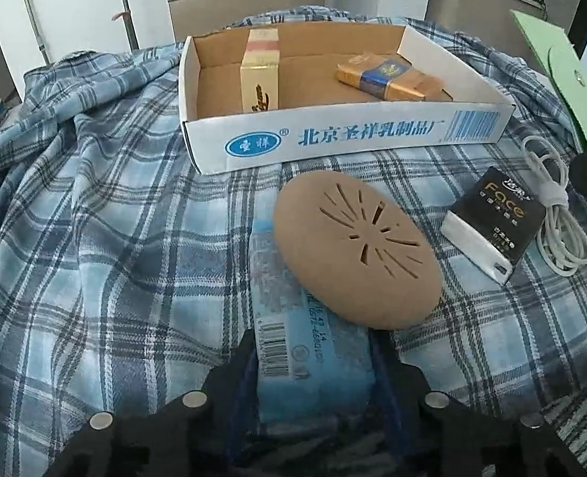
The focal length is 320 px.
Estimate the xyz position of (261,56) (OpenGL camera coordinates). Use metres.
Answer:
(-0.021, 0.113, -0.177)

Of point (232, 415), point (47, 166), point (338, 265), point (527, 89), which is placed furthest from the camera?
point (527, 89)

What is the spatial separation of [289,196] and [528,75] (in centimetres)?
33.6

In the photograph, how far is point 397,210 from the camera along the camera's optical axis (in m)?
0.149

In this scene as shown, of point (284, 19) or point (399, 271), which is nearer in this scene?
point (399, 271)

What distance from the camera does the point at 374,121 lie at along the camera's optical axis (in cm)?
18.4

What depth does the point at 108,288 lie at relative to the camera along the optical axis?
0.415ft

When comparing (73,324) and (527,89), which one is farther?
(527,89)

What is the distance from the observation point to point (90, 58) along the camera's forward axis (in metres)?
0.315

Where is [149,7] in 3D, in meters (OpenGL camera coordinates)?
(-0.667, 1.050, -1.079)

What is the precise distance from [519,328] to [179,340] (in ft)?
0.528

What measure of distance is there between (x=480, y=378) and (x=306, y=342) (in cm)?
8.5

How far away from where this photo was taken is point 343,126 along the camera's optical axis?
0.182m

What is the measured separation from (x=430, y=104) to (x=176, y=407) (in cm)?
20.4

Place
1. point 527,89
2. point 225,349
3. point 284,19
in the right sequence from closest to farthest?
point 225,349, point 527,89, point 284,19

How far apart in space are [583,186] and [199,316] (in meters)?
0.180

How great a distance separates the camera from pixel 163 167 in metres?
0.202

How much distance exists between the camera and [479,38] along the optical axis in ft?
3.819

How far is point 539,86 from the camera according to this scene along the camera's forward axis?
0.800 feet

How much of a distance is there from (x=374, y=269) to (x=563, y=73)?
128 mm

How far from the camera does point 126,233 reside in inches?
6.61

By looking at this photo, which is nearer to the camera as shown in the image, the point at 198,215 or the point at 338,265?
the point at 338,265

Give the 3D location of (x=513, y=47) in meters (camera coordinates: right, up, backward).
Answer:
(1.150, 1.057, -1.214)
